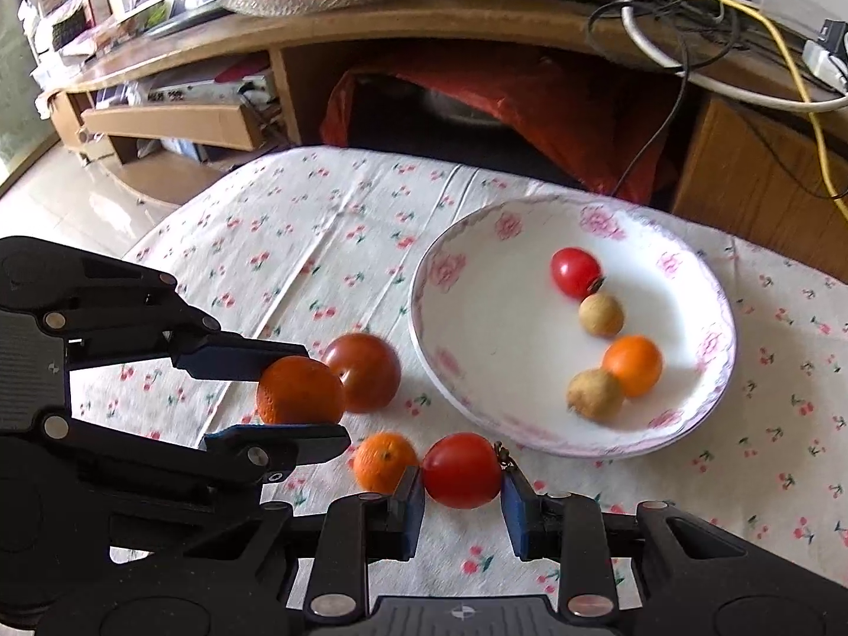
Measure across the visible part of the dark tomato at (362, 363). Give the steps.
Actual span ≈ 4.1 cm
Opposite edges: (349, 333), (382, 408)
Apparent span = √((382 - 349)² + (408 - 333)²) = 82 px
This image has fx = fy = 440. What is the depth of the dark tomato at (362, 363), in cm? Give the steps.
Depth = focal length · actual span / apparent span = 440 · 4.1 / 82 = 22.0 cm
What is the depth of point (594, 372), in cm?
20.4
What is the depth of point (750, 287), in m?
0.266
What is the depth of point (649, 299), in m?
0.257
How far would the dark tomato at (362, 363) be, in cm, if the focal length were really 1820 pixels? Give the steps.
Depth = focal length · actual span / apparent span = 1820 · 4.1 / 82 = 91.0 cm
